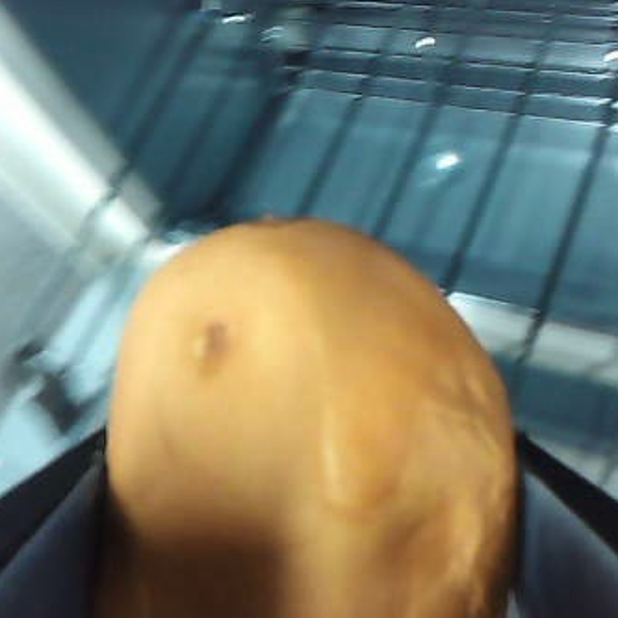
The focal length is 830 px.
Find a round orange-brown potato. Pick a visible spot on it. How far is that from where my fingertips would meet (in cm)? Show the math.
Where the fingertips would meet: at (316, 450), depth ~ 13.4 cm
Round orange-brown potato: at (312, 466), depth ~ 9.0 cm
Ahead = object depth - fingertip depth = 9.0 - 13.4 = -4.4 cm
Right of the fingertips ~ 0.0 cm
Down from the fingertips ~ -0.7 cm
Total distance = sqrt(ahead**2 + right**2 + down**2) = sqrt((-4.4)**2 + 0.0**2 + (-0.7)**2) = 4.5 cm
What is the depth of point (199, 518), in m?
0.093
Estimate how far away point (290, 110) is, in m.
0.319
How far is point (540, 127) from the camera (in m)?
0.281
